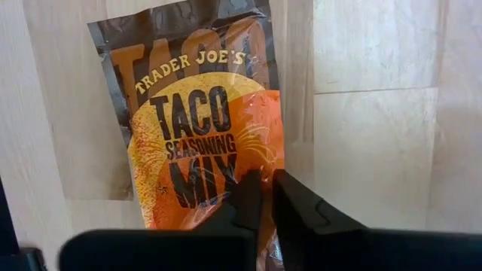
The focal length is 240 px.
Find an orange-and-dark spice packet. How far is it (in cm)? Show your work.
Location: (186, 52)
Endpoints: (122, 130), (278, 92)
Apparent span = √((278 − 122)² + (130 − 92)²) = 161 px
Actual span ≈ 6.3 cm
Distance = focal length × actual span ÷ apparent span = 240 × 6.3 ÷ 161 = 9.4 cm
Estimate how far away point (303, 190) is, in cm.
8.2
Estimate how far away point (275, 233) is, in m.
0.094
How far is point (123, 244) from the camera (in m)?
0.035
